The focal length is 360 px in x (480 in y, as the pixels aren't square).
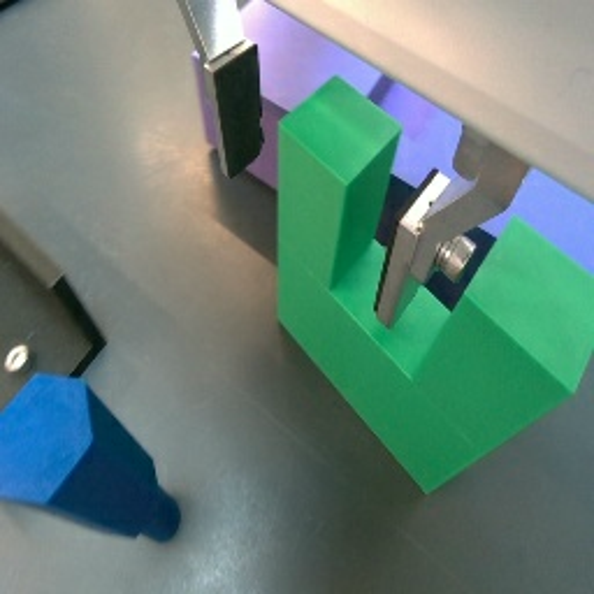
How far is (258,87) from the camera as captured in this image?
6.19 inches

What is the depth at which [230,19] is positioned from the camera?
143 millimetres

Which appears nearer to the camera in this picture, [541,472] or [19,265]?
[541,472]

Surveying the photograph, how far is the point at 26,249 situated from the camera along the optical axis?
0.515 feet

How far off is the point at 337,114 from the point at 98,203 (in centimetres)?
17.5

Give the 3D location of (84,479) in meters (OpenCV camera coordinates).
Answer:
(-0.046, 0.030, 0.079)

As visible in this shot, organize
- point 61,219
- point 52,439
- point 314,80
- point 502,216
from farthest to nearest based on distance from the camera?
point 61,219 → point 314,80 → point 502,216 → point 52,439

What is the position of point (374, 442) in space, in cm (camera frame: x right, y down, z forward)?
(4.1, 5.4, 17.7)

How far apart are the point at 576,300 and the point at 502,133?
5.3cm

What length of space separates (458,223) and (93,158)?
243mm

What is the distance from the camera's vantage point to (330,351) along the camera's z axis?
0.172 metres

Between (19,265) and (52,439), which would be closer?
(52,439)

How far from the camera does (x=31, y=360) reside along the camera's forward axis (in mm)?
181

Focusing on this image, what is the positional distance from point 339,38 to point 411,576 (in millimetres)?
159

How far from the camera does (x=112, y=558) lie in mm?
154

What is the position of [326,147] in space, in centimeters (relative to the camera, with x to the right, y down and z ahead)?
(1.2, -3.6, 11.7)

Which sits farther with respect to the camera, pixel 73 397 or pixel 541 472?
pixel 541 472

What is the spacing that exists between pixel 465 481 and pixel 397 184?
0.367 feet

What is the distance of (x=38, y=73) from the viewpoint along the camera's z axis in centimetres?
28.4

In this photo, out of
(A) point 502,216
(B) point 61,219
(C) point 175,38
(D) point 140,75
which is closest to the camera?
(A) point 502,216

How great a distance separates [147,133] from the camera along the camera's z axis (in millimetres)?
260

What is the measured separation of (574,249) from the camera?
15.9 centimetres
